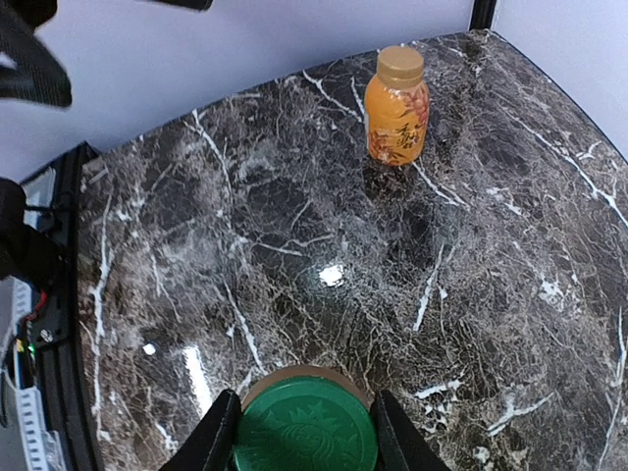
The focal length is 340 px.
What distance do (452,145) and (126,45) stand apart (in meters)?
0.423

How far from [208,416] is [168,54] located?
1.484 feet

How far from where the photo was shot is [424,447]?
0.202 feet

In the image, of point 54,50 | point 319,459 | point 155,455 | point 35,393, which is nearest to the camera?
point 319,459

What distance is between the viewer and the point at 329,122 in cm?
37.9

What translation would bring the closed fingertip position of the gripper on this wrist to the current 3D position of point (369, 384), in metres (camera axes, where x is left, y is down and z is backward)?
(-0.051, 0.066, -0.155)

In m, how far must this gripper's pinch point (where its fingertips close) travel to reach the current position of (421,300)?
0.205

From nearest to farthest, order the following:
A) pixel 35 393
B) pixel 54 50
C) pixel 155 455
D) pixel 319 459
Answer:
pixel 319 459, pixel 155 455, pixel 35 393, pixel 54 50

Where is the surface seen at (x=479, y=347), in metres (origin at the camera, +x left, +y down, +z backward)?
(-0.147, 0.094, -0.246)

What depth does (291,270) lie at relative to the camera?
0.303 meters

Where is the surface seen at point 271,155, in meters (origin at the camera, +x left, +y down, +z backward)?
(0.037, -0.090, -0.367)

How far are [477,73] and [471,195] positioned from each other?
0.221 metres

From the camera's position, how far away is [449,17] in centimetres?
46.8

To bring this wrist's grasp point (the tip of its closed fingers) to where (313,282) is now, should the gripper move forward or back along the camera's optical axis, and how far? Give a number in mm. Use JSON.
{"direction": "forward", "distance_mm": 201}

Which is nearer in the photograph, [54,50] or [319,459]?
[319,459]

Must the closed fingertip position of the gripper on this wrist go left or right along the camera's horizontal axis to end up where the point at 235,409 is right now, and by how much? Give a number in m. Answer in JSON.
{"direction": "left", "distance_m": 0.020}

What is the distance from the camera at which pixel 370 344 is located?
0.263m

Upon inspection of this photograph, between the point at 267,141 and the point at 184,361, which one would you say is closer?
the point at 184,361

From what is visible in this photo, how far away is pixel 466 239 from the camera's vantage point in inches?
11.46

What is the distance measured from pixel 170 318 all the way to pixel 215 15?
1.212ft

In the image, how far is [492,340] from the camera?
247mm

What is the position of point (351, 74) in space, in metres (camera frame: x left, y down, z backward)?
(-0.064, -0.220, -0.417)

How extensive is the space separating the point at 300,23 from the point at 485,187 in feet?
1.090

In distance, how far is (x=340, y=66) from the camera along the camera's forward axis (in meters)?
0.429

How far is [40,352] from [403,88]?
1.550ft

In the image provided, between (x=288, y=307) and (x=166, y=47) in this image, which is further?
(x=166, y=47)

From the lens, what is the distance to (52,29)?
0.279 m
